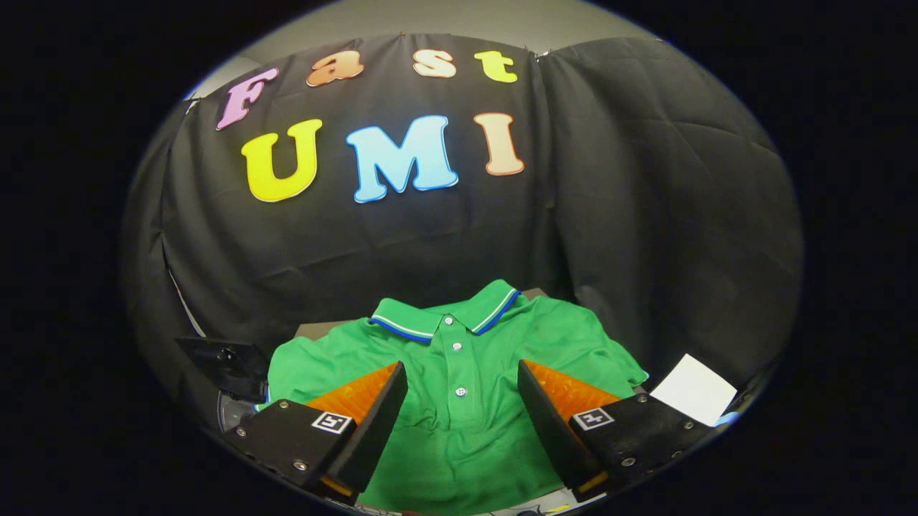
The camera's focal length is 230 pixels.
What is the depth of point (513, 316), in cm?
24.6
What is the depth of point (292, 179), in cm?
57.4
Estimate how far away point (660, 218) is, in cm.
52.0
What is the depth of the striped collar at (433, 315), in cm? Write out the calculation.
True size ≈ 14.4 cm
Opposite edges: (378, 325), (511, 303)
Size in pixels = √((511 - 378)² + (325 - 303)²) = 135 px
Distance from the camera = focal length × true size / size in pixels = 230 × 14.4 / 135 = 24.5 cm
